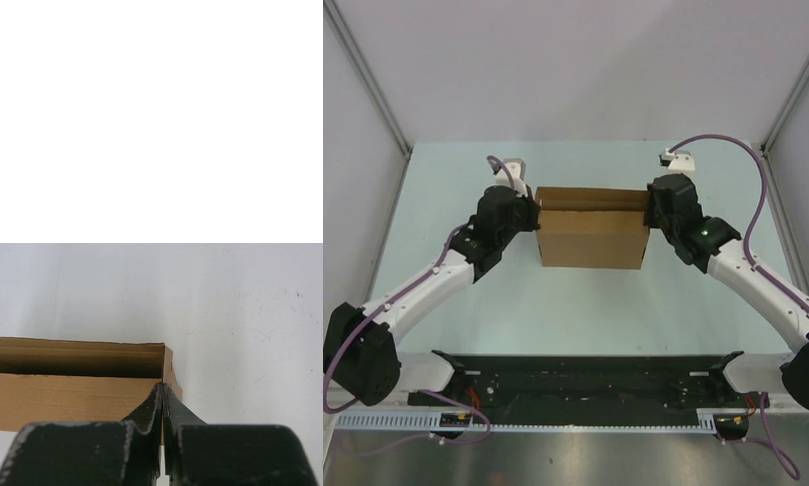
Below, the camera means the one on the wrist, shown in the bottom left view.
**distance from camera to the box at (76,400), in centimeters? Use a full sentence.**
Along the camera's viewing axis, the box at (76,400) is 19.2 centimeters out.

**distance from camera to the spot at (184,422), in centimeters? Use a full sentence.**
Along the camera's viewing axis, the spot at (184,422) is 7.8 centimeters out.

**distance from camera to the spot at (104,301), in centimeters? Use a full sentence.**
Along the camera's viewing axis, the spot at (104,301) is 41.4 centimeters out.

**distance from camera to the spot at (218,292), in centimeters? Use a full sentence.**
Along the camera's viewing axis, the spot at (218,292) is 37.9 centimeters out.

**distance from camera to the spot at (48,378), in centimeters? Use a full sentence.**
Along the camera's viewing axis, the spot at (48,378) is 20.3 centimeters out.

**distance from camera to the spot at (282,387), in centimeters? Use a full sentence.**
Along the camera's viewing axis, the spot at (282,387) is 33.2 centimeters out.

